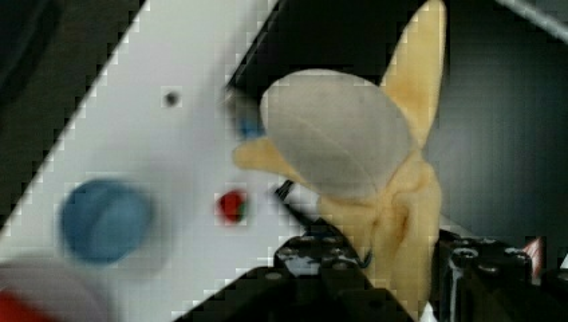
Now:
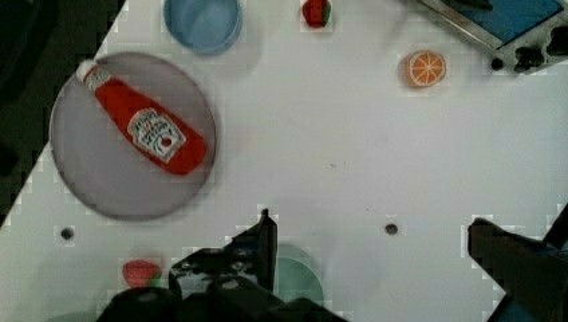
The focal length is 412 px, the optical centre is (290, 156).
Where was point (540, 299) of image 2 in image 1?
on the gripper
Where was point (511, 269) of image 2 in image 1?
on the gripper
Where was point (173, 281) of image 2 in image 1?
on the gripper
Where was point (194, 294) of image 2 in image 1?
on the gripper
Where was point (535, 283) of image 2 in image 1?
on the gripper
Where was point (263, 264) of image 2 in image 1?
on the gripper
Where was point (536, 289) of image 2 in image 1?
on the gripper
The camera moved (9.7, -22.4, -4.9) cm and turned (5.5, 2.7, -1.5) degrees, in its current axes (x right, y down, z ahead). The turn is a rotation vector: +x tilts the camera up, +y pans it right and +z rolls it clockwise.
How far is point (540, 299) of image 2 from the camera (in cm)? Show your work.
Same point in image 1: it moves with the camera, so can't triangulate
Depth ≈ 12.8 cm
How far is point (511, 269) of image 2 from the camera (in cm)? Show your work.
Same point in image 1: it moves with the camera, so can't triangulate
Depth ≈ 13.6 cm
